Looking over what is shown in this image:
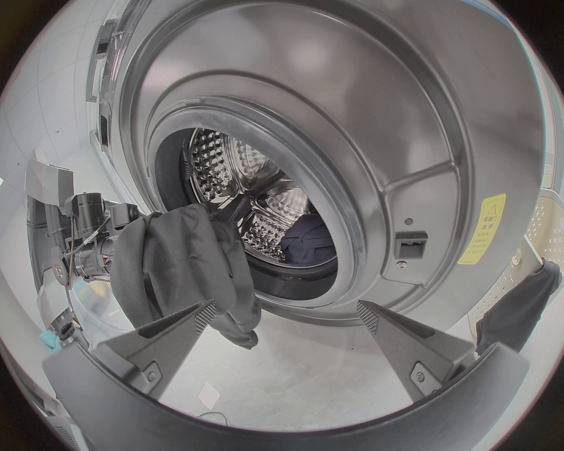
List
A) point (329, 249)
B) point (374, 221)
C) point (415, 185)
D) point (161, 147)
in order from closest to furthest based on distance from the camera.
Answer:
point (415, 185), point (374, 221), point (161, 147), point (329, 249)

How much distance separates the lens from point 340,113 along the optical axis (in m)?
0.060

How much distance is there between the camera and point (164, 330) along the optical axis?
49 mm

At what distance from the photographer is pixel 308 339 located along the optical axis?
43.1cm

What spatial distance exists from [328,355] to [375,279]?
0.430m

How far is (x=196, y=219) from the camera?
153 mm

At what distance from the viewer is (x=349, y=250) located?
109 millimetres

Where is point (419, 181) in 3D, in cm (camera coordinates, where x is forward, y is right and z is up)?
(6.1, 7.1, 2.3)

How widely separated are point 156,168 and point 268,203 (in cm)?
40.1

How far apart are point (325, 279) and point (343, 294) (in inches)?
2.99

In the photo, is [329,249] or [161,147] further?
[329,249]

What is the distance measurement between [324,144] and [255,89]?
0.162ft

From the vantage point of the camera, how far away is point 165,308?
118 millimetres

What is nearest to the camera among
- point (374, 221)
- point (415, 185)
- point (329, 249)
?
point (415, 185)

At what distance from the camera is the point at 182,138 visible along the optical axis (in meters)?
0.164

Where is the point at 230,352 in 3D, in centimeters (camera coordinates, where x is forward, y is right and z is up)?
(47.9, -20.6, -50.1)

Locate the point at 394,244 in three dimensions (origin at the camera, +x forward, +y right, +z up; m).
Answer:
(0.092, 0.078, -0.013)

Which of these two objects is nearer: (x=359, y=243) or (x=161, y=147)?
(x=359, y=243)

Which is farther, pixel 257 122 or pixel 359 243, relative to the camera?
pixel 359 243

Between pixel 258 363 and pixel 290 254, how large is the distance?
416 mm

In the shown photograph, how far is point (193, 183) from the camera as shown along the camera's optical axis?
0.905 ft

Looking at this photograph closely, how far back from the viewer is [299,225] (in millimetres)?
368

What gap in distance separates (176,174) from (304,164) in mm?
234
